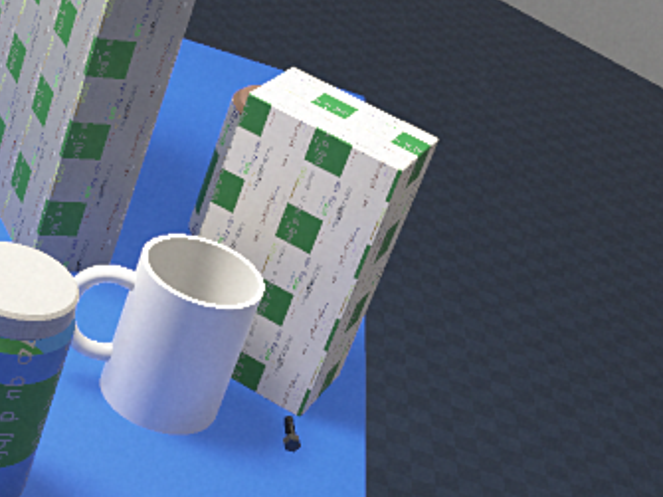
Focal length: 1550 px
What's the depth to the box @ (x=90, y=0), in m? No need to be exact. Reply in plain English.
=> Roughly 0.91 m from the viewpoint.
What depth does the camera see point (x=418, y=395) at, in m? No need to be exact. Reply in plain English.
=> It's about 2.38 m away.
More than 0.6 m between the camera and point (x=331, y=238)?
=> Yes
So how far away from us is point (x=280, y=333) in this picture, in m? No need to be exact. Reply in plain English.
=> Depth: 0.93 m.
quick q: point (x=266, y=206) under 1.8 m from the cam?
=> Yes
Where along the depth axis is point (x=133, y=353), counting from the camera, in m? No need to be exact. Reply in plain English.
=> 0.87 m, roughly.
